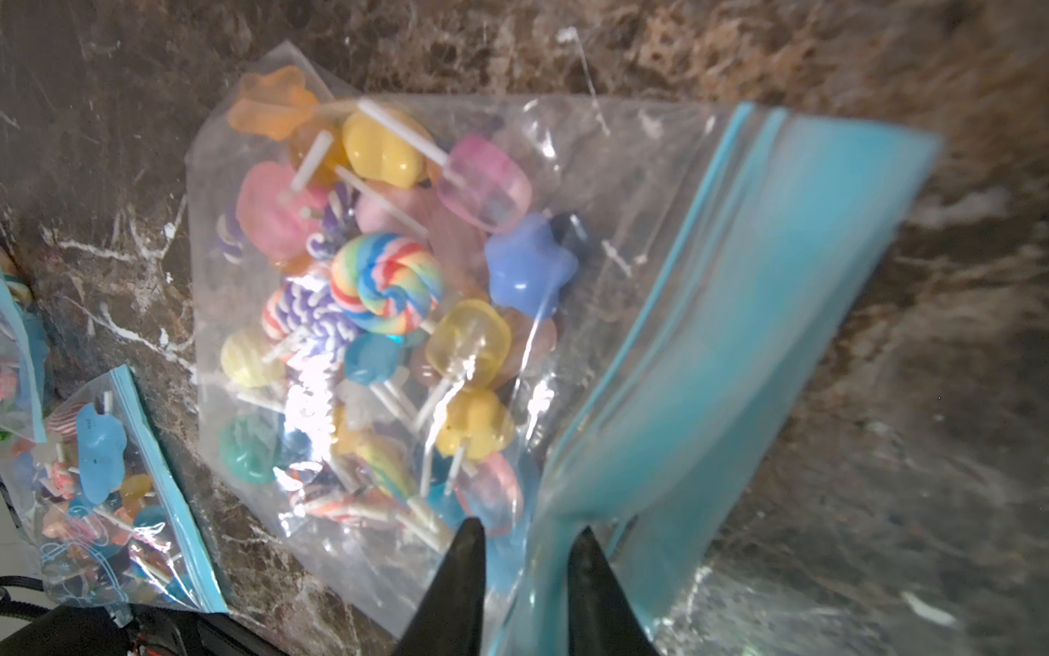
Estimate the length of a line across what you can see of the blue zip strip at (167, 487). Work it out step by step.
Actual size ≈ 15.6 cm
Opposite edges: (120, 366), (216, 612)
Size in the image = √((216 - 120)² + (612 - 366)²) = 264 px
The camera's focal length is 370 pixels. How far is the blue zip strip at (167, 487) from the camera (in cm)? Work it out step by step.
Depth = focal length × actual size / size in the image = 370 × 15.6 / 264 = 21.9 cm
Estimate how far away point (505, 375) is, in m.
0.099
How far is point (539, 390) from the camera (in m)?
0.099
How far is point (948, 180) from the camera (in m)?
0.064
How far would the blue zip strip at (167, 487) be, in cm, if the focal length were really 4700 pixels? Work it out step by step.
Depth = focal length × actual size / size in the image = 4700 × 15.6 / 264 = 277.7 cm
